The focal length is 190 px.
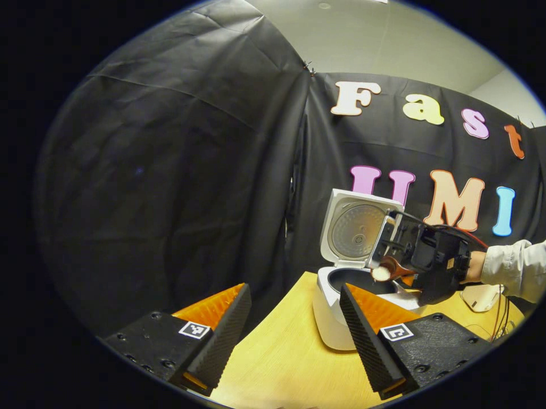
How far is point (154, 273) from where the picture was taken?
349 millimetres

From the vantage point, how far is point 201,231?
0.484 m

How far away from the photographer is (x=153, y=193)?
0.336 m

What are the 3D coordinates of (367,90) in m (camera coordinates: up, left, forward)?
(0.746, -0.500, 0.735)

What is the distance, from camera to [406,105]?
0.628 metres

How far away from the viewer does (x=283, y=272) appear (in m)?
0.905

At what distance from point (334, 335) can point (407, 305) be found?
165 millimetres

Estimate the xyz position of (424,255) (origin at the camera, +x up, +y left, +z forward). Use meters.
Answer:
(-0.098, -0.243, 0.210)

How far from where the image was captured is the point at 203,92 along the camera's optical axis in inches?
13.95

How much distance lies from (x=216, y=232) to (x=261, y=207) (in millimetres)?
253

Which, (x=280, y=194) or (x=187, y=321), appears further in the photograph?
(x=280, y=194)

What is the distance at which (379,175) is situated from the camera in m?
0.757

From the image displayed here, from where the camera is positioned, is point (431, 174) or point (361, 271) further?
point (431, 174)

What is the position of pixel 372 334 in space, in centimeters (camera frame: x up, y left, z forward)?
(-7.6, -4.7, 5.9)

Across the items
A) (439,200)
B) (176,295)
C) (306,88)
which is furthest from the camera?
(306,88)

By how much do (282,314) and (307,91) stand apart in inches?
46.64

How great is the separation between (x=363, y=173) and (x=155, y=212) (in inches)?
33.92

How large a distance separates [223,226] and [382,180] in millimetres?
740

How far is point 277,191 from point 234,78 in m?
0.541

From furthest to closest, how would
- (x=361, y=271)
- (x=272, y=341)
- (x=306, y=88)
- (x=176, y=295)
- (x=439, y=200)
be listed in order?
1. (x=306, y=88)
2. (x=439, y=200)
3. (x=361, y=271)
4. (x=176, y=295)
5. (x=272, y=341)

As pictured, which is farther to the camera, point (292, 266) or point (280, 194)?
point (292, 266)

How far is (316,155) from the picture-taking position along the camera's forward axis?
2.775 feet

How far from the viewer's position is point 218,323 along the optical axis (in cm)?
8.3
